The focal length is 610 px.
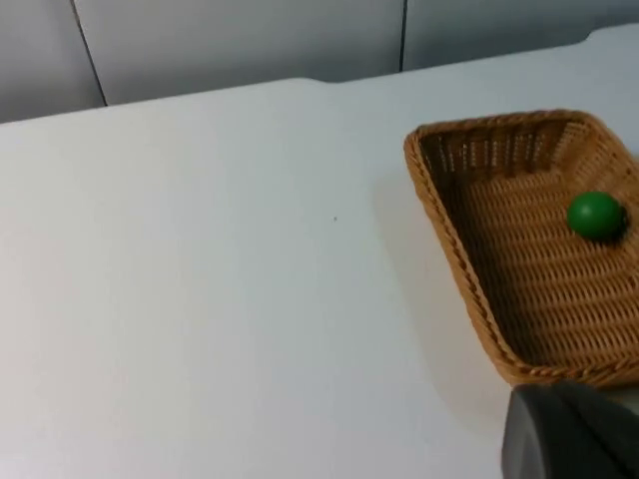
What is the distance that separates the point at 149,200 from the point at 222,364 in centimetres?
22.3

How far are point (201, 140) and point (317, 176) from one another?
14.9cm

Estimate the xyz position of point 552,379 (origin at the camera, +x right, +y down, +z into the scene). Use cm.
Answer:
(15.7, 8.8, 42.2)

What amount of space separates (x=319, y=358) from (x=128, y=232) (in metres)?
0.238

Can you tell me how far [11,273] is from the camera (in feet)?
1.827

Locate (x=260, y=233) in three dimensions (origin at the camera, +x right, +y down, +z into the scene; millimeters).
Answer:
(-60, -17, 582)

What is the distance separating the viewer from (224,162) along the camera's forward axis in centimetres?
66.2

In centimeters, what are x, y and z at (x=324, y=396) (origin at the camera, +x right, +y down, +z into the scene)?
(0.1, 10.9, 45.6)

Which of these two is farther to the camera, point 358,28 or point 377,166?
point 358,28

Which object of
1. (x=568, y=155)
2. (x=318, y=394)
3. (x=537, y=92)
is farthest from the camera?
(x=537, y=92)

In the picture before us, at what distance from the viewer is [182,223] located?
0.596 m

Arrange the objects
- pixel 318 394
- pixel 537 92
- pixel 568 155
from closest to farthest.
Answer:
pixel 318 394 → pixel 568 155 → pixel 537 92

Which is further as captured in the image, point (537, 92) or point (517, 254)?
point (537, 92)

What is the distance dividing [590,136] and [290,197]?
29.3 cm

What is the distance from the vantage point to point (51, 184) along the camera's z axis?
646mm

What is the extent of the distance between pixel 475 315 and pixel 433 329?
5.7cm

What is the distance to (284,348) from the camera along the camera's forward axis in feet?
1.596

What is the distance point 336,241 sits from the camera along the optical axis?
1.866 ft

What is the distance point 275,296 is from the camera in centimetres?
52.5

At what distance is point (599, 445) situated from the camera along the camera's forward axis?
0.090 meters

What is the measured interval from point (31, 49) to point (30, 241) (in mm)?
289

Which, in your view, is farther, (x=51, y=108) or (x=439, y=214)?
(x=51, y=108)

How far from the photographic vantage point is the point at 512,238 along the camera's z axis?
0.556 metres
